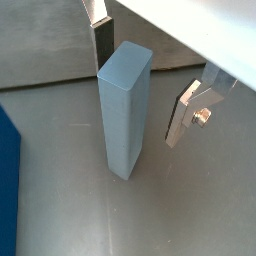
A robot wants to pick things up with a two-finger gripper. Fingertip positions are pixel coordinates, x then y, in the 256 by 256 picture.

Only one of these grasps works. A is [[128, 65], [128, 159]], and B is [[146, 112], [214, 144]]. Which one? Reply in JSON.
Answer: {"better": "A", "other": "finger_hits_object"}

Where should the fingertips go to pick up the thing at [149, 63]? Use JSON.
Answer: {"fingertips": [[90, 123], [159, 89]]}

